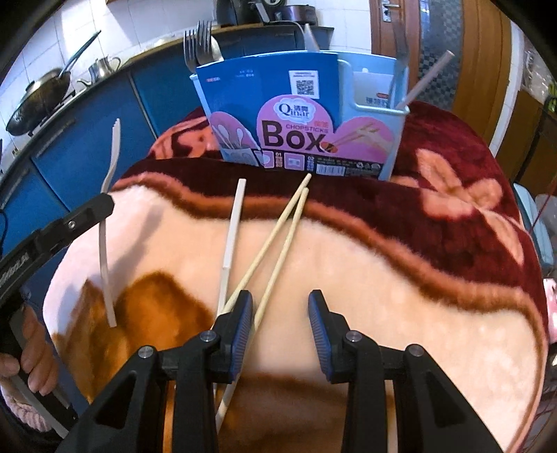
<question>How far is it from the box at (x=302, y=114) over to the white chopstick at (x=233, y=230)?</question>
<answer>102 millimetres</answer>
<question>What depth does the camera see the spot at pixel (x=112, y=237) at?</question>
<answer>185 millimetres</answer>
<question>What's the camera depth reading for the fork at (x=112, y=164)?</question>
<answer>118 millimetres</answer>
<question>How far does the camera sit from the white chopstick at (x=233, y=230)?</question>
<answer>154 millimetres</answer>
